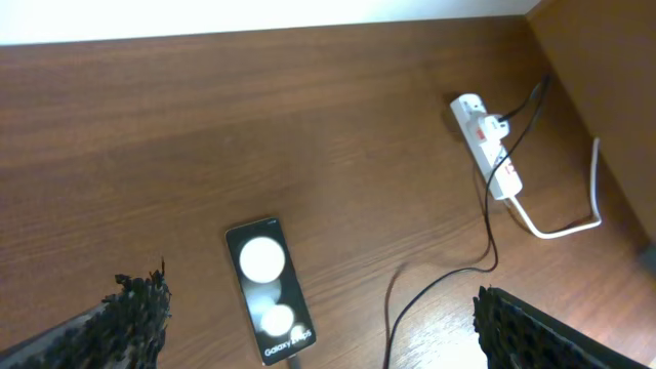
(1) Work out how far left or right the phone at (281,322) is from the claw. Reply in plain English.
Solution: Around 5.7 centimetres left.
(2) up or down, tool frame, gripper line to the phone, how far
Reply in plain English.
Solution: Shift 25.2 centimetres down to line up.
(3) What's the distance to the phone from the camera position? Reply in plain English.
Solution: Looks like 40.0 centimetres.
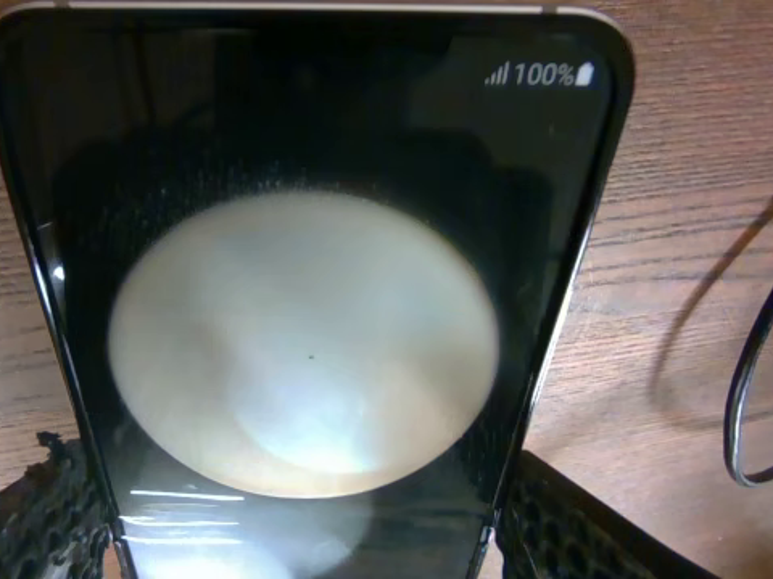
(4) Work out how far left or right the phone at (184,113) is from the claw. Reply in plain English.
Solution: Around 1.4 centimetres left.
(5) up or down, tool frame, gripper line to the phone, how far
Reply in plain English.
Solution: Shift 6.4 centimetres up to line up.
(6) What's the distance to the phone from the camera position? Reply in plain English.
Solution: Looks like 6.0 centimetres.
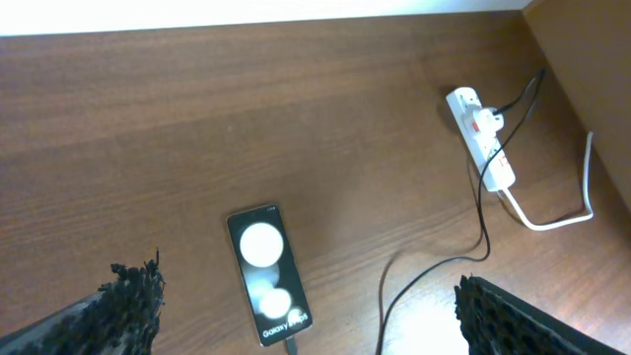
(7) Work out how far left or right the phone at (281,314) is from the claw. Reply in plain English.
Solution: Around 4.3 centimetres left.
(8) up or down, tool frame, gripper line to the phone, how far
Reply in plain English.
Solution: Shift 25.5 centimetres down to line up.
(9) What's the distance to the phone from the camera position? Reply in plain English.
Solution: Looks like 39.8 centimetres.
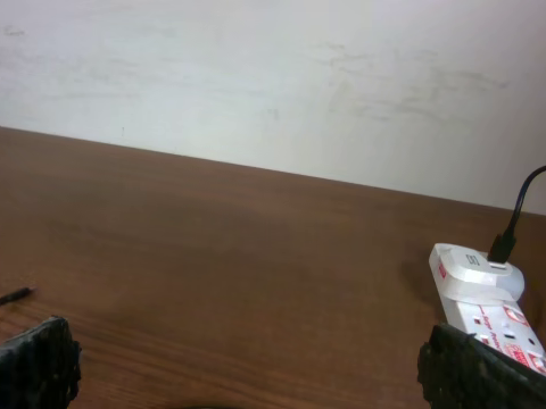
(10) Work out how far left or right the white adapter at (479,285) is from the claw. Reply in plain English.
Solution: Around 20.0 centimetres right.
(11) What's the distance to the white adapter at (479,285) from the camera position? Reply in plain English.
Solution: Looks like 32.6 centimetres.
